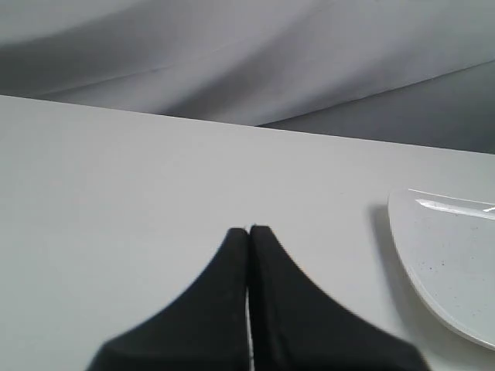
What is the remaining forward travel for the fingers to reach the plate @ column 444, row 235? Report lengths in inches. 11.1
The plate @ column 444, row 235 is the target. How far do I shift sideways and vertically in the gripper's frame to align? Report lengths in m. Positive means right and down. 0.223, 0.152
